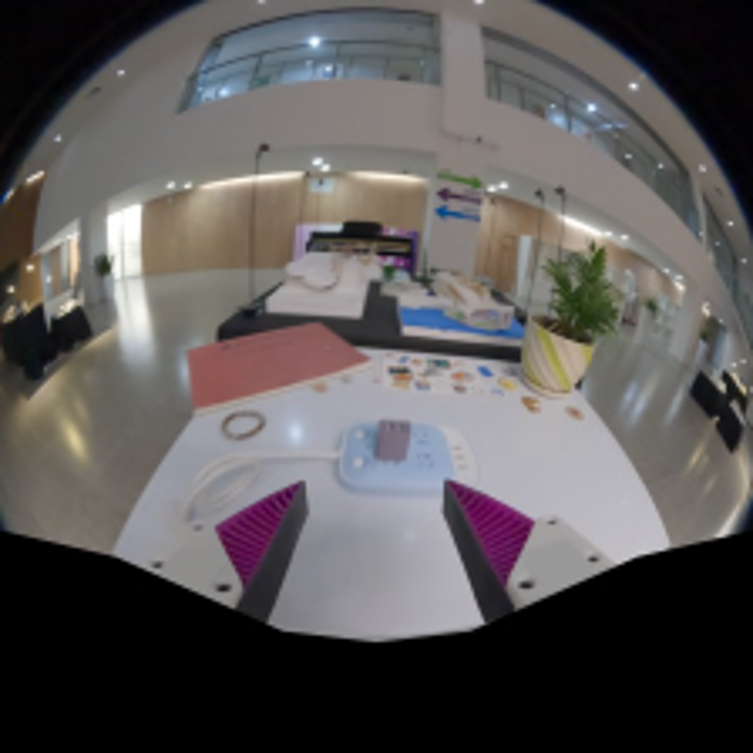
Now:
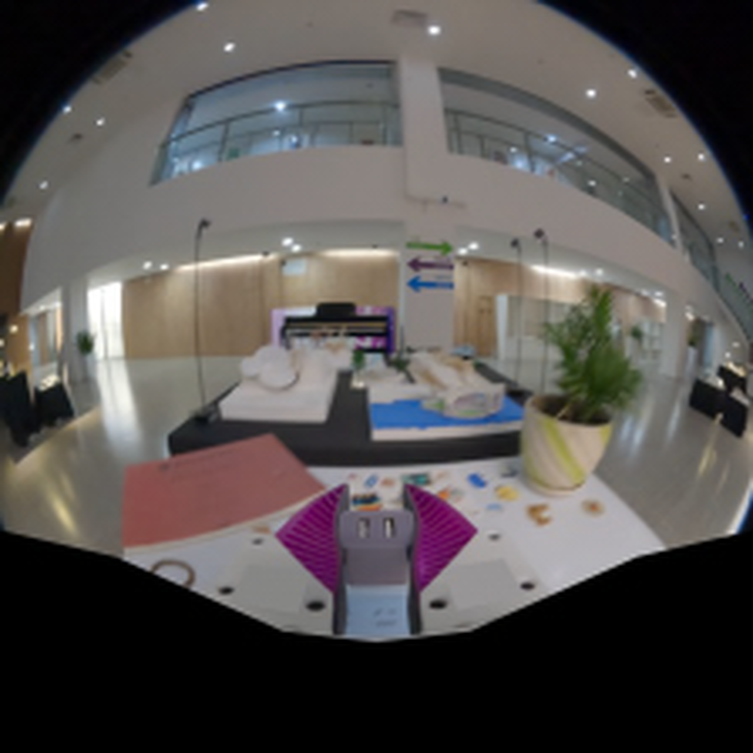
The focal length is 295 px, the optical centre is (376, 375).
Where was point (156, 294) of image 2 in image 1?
[178, 212]
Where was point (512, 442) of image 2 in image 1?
[516, 353]
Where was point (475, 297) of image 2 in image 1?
[500, 234]
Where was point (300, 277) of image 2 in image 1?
[327, 195]
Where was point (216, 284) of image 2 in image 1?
[240, 200]
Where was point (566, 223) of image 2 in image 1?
[596, 184]
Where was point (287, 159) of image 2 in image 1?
[321, 88]
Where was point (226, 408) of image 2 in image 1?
[273, 303]
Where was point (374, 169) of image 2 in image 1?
[411, 103]
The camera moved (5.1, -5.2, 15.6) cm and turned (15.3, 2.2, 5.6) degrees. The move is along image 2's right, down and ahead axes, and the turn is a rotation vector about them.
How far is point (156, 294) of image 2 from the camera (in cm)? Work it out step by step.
Match in image 1: (178, 212)
Lens distortion: too large to triangulate
Depth ≈ 510.6 cm
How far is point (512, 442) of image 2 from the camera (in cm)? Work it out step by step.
Match in image 1: (516, 353)
Lens distortion: too large to triangulate
Depth ≈ 70.6 cm
